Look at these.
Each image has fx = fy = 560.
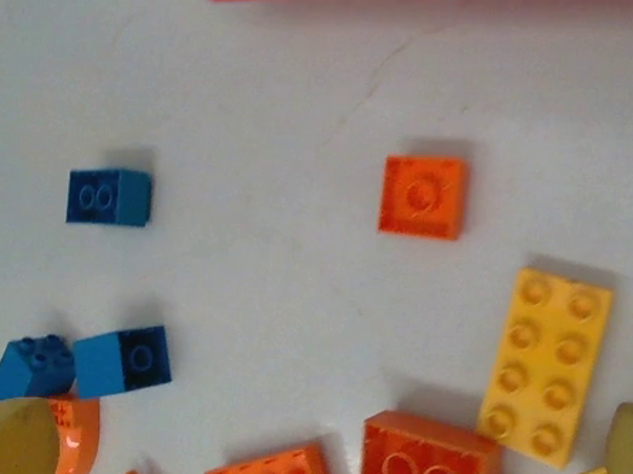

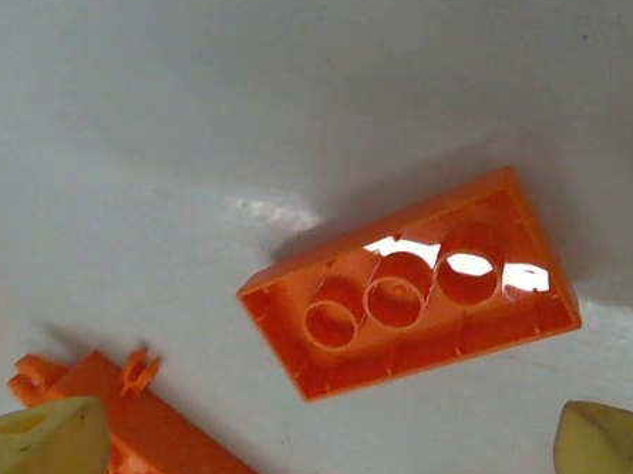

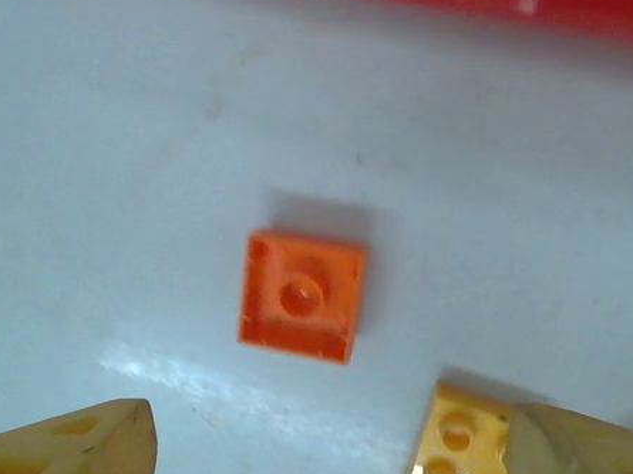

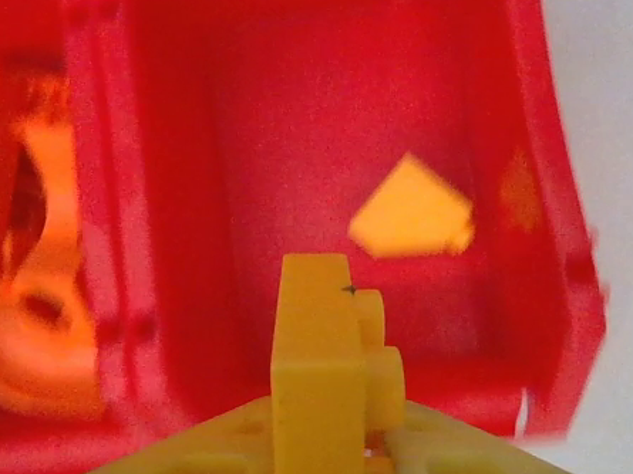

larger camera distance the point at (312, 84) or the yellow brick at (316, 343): point at (312, 84)
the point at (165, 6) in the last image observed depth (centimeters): 18
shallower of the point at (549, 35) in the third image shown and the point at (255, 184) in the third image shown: point at (549, 35) in the third image shown
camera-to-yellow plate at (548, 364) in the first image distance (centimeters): 19
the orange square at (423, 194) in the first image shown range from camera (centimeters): 22
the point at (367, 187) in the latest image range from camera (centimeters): 22
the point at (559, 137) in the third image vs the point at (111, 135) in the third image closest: point at (559, 137) in the third image
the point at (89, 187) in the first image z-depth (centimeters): 32
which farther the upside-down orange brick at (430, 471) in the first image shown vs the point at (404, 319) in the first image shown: point at (404, 319) in the first image shown
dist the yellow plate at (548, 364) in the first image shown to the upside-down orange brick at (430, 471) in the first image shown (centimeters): 6
